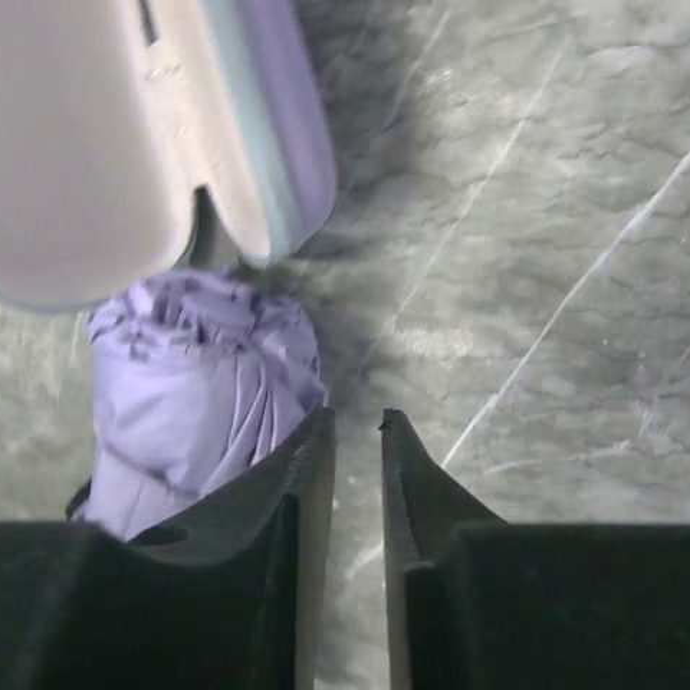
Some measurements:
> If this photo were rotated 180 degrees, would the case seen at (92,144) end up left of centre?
no
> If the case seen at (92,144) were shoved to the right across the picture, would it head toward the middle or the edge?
the middle
